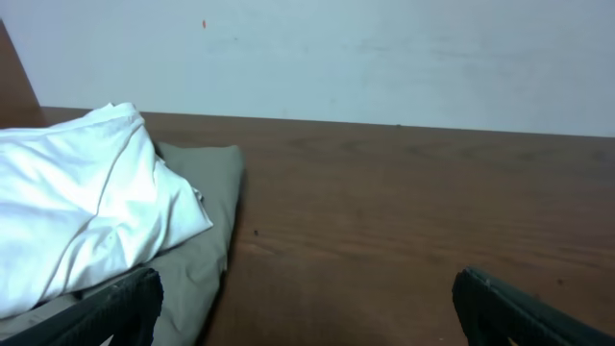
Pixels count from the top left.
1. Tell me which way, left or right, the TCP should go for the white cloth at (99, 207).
Left.
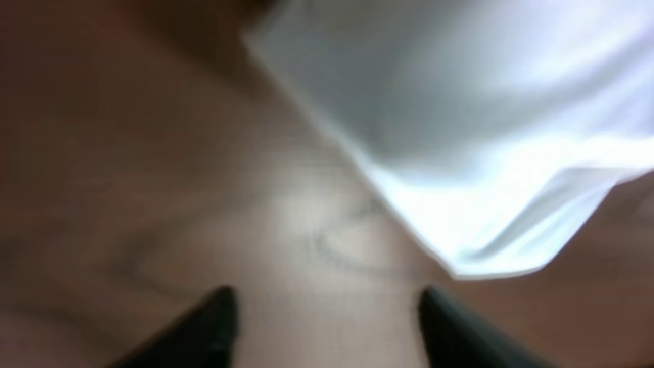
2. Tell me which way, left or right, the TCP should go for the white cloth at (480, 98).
Right.
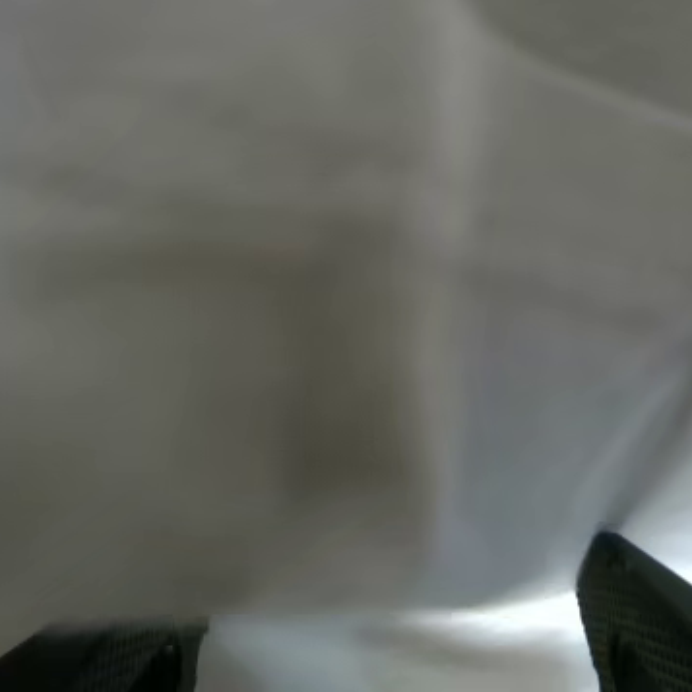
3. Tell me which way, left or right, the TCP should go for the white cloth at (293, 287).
Left.
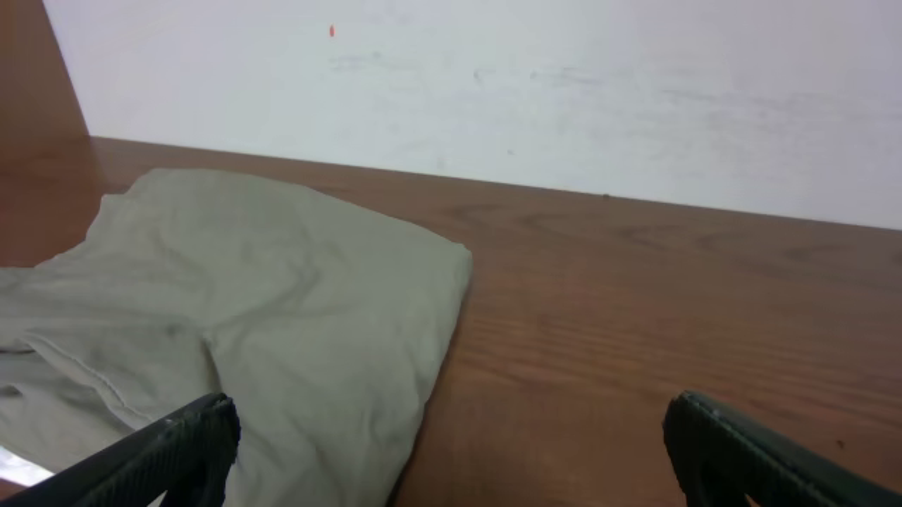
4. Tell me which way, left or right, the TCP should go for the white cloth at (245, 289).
Left.
